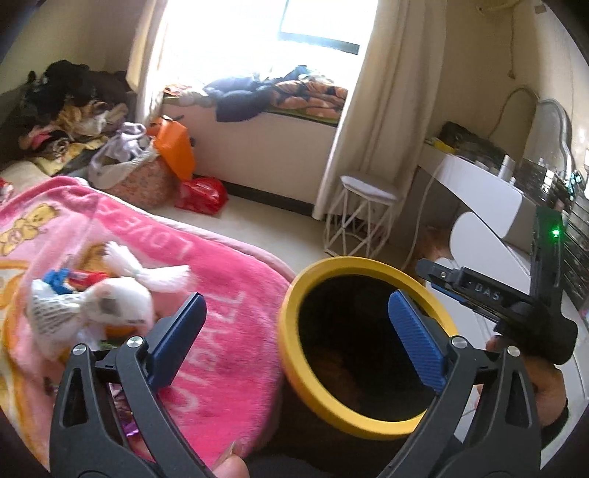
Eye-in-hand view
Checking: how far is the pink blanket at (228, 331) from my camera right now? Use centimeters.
23.5
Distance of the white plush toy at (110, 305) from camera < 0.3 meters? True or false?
True
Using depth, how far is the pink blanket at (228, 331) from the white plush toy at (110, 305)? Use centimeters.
13.5
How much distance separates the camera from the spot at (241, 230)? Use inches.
51.4
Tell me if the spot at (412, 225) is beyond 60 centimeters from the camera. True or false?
True
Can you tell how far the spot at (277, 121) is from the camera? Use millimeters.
1299
